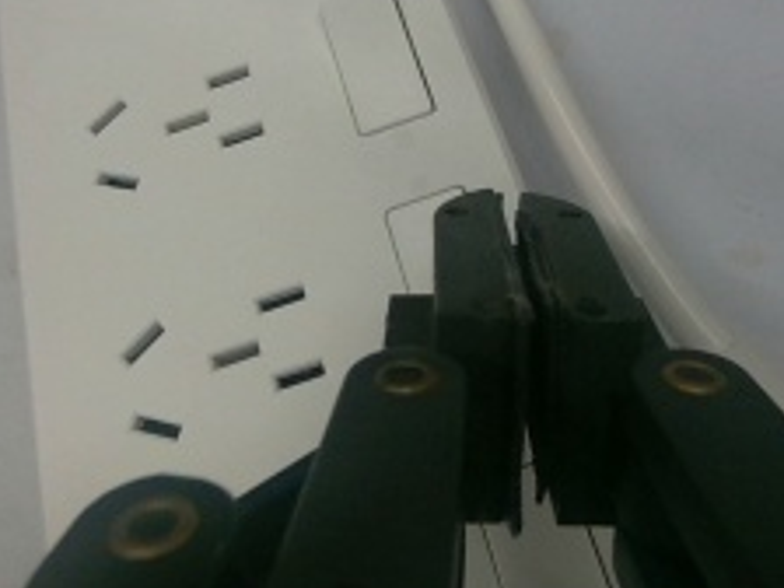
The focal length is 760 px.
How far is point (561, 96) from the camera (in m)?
0.146
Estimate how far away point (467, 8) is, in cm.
16.6
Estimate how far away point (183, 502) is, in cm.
5.9
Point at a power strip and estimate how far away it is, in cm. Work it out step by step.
Location: (253, 124)
Edges: (16, 182), (500, 136)
Size in pixels = sqrt((500 - 16)**2 + (182 - 136)**2) = 486 px
Physical size ~ 8.8 cm
Distance from the camera = focal length * physical size / size in pixels = 760 * 8.8 / 486 = 13.8 cm
